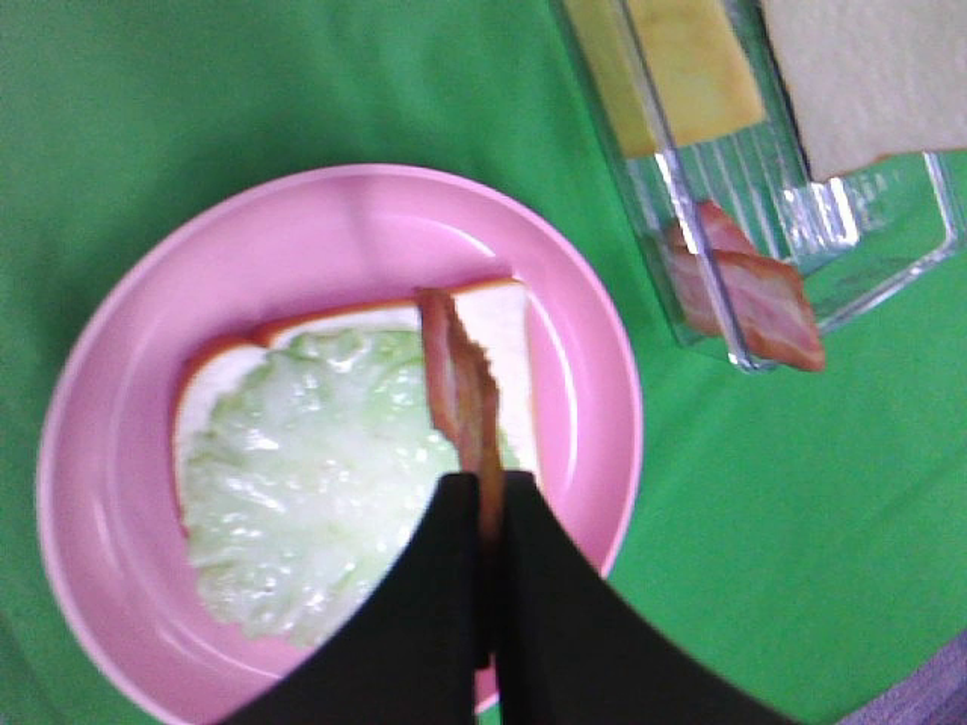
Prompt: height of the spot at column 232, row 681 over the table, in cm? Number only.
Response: 1.8

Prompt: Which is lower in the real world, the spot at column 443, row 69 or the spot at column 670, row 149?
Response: spot at column 443, row 69

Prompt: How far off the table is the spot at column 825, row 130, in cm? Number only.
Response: 2.0

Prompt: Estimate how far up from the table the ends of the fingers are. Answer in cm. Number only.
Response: 17.4

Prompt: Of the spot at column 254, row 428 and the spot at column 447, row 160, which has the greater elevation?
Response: spot at column 254, row 428

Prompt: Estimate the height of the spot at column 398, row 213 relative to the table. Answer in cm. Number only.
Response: 1.8

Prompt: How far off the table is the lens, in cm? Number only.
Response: 28.5

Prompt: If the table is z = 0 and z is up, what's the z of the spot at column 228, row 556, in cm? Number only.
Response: 2.6

